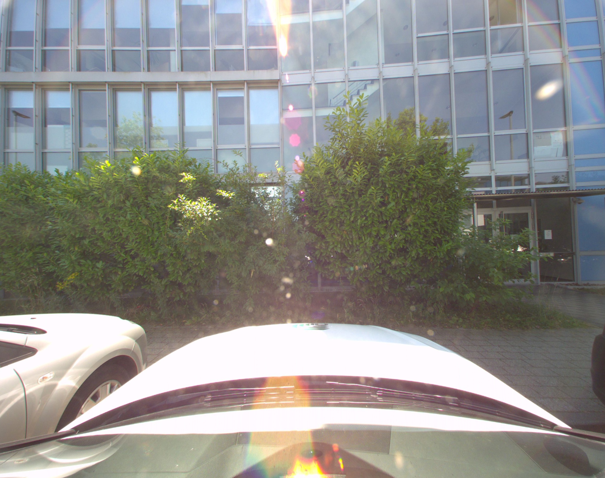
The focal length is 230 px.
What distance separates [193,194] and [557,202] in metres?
11.5

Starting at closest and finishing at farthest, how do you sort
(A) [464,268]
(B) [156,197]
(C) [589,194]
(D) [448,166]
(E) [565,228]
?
(D) [448,166] → (B) [156,197] → (A) [464,268] → (C) [589,194] → (E) [565,228]

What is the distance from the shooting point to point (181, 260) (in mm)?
3969

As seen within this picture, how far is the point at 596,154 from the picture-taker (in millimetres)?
7459

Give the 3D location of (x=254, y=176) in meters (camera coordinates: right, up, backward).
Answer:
(-1.05, 1.21, -4.51)

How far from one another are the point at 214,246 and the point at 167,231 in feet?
3.85

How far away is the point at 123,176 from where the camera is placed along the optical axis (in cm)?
398

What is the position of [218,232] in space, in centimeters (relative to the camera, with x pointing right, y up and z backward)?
(-131, 7, -338)

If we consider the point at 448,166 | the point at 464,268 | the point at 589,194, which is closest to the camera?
the point at 448,166

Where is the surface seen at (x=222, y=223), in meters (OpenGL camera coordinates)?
(-1.28, 0.21, -3.44)

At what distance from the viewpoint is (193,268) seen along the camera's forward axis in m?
4.41

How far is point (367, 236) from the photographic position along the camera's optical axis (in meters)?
3.85

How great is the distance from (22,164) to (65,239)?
5.73 feet

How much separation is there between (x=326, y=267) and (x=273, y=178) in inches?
82.4

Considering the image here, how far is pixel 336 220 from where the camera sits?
12.7 ft

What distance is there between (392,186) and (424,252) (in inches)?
49.4

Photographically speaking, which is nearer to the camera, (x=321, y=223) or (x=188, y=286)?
(x=321, y=223)

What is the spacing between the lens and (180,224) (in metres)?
3.49

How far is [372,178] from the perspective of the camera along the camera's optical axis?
13.5 feet

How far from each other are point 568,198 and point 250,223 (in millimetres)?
10333

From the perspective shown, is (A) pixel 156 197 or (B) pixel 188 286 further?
(B) pixel 188 286

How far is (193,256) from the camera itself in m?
4.03

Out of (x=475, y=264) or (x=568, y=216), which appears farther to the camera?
(x=568, y=216)
